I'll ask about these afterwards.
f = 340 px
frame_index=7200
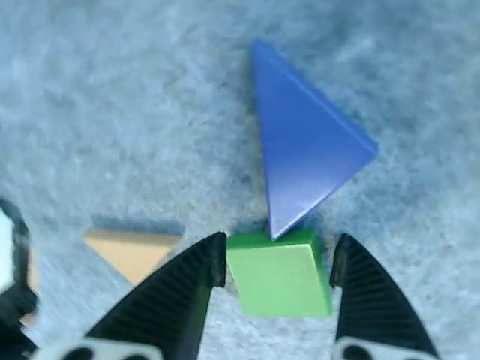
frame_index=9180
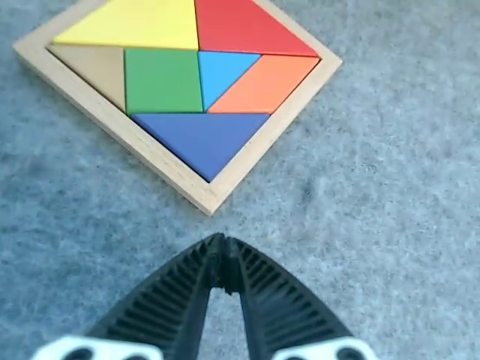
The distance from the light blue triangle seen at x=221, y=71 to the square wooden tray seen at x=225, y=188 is 6.3 cm.
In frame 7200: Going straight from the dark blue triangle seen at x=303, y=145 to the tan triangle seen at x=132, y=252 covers 8.9 cm.
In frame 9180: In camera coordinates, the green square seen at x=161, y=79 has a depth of 16.5 cm.
